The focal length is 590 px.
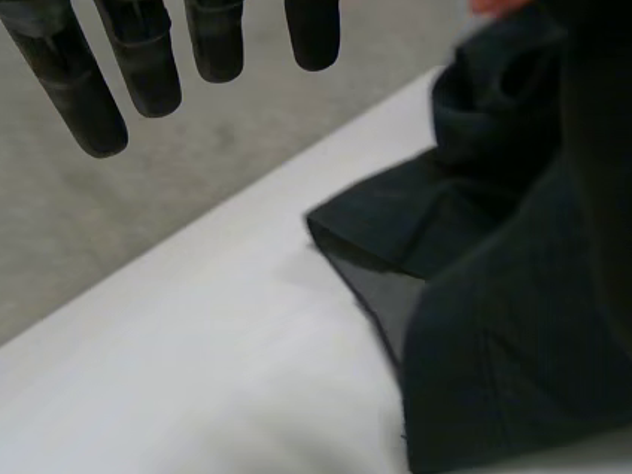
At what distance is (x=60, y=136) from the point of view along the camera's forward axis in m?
0.636

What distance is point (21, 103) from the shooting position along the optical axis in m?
0.609

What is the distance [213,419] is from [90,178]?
429 millimetres

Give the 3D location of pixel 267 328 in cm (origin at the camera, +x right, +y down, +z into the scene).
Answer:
(-3.2, 6.2, 39.1)

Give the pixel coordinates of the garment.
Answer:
(494, 342)

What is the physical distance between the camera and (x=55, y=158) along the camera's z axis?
2.094 ft

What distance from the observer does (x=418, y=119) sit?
69.9 cm

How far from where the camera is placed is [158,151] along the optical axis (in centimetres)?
71.3

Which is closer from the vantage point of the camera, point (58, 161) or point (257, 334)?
point (257, 334)

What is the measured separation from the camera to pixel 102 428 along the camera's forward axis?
1.228 ft

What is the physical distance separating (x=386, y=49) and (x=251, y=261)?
51.9cm

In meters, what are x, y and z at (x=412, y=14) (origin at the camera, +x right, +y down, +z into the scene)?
(0.148, -0.341, 0.921)

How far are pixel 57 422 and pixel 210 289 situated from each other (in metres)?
0.156

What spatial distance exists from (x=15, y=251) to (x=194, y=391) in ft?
1.200

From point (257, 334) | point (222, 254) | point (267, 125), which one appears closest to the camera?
point (257, 334)

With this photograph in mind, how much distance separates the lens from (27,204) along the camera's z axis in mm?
627

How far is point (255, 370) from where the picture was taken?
35.2cm

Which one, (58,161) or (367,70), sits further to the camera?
(367,70)
